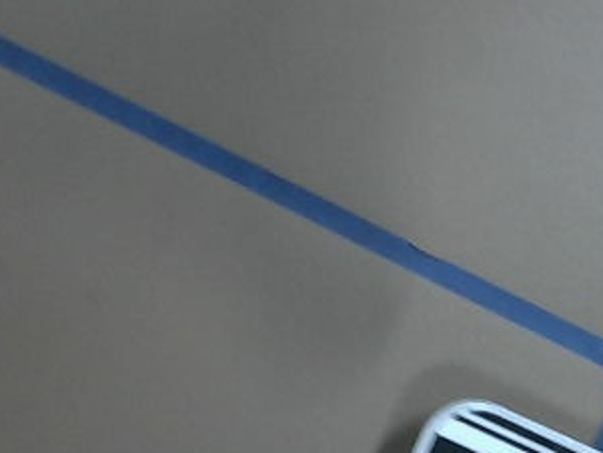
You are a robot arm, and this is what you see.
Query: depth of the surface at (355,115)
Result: 358 mm
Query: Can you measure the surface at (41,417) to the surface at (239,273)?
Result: 89 mm
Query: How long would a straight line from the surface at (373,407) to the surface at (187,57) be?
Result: 149 mm
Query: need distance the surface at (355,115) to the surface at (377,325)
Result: 80 mm
